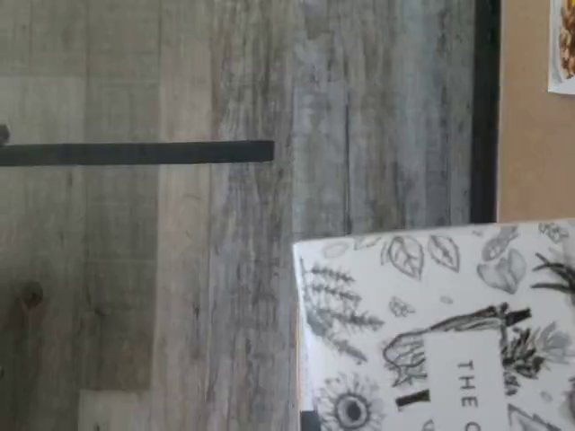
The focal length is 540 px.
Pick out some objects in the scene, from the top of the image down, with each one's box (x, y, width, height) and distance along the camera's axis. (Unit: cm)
- black metal bar: [470, 0, 31, 223], 43.6 cm
- brown cardboard box: [498, 0, 77, 221], 38.4 cm
- black metal bar: [0, 140, 274, 26], 47.2 cm

